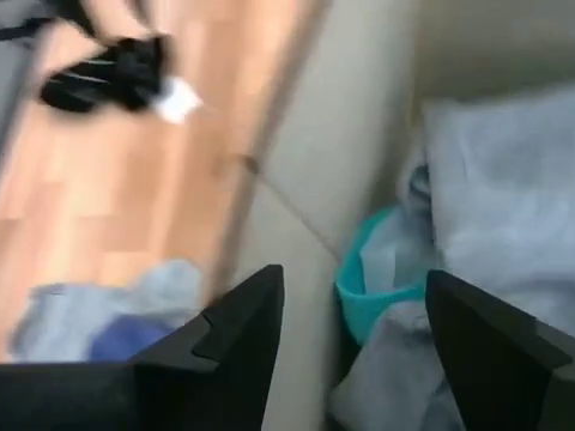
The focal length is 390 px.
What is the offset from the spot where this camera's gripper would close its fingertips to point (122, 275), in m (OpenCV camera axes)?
(-0.156, 0.031, 0.226)

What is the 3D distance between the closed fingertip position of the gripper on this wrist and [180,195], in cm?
26.8

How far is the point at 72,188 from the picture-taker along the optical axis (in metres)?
0.383

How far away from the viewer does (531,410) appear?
59mm

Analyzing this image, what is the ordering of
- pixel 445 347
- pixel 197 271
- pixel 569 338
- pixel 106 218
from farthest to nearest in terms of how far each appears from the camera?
1. pixel 106 218
2. pixel 197 271
3. pixel 445 347
4. pixel 569 338

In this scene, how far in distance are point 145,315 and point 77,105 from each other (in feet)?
0.769

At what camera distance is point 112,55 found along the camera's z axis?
0.413 m

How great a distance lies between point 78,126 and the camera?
16.21 inches

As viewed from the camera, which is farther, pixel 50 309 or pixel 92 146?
pixel 92 146

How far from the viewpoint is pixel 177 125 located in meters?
0.378

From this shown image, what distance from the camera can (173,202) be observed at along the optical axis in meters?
0.348

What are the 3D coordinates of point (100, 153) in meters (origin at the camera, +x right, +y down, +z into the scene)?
(-0.180, -0.060, 0.391)

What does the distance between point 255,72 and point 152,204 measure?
0.515ft

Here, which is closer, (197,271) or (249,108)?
(197,271)

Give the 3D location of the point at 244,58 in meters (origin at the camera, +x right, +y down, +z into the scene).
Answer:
(-0.041, -0.155, 0.387)

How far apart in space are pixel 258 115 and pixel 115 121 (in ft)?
0.492

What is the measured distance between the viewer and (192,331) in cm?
6.9

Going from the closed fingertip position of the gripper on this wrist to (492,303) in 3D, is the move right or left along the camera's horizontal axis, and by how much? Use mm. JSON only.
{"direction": "right", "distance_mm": 24}

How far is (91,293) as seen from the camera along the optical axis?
325 millimetres

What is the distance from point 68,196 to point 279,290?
0.349 m

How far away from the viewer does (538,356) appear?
5.9cm

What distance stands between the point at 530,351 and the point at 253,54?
0.380 meters

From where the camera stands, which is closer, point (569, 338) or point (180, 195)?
point (569, 338)

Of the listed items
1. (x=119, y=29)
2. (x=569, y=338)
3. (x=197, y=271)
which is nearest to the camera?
(x=569, y=338)

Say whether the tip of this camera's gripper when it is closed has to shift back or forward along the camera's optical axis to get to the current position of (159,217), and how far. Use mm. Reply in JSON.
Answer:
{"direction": "forward", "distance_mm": 238}

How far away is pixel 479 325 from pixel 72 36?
0.537 meters

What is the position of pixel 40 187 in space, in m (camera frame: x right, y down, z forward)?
(-0.238, -0.027, 0.394)
